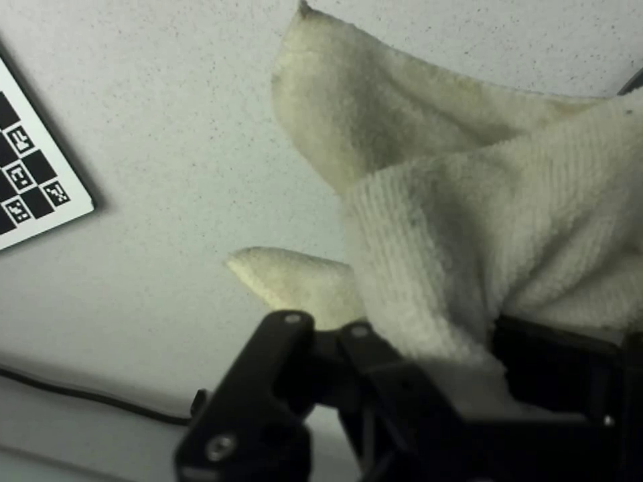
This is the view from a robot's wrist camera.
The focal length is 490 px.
Which one's further back, the spot at pixel x=280, y=337 or the spot at pixel x=305, y=282?
A. the spot at pixel x=280, y=337
B. the spot at pixel x=305, y=282
Answer:
B
Which one's further back, the spot at pixel x=62, y=95 or the spot at pixel x=55, y=441?
A. the spot at pixel x=62, y=95
B. the spot at pixel x=55, y=441
Answer:
B
Which one's further back, the spot at pixel x=100, y=363 or the spot at pixel x=20, y=74?
A. the spot at pixel x=100, y=363
B. the spot at pixel x=20, y=74
Answer:
A
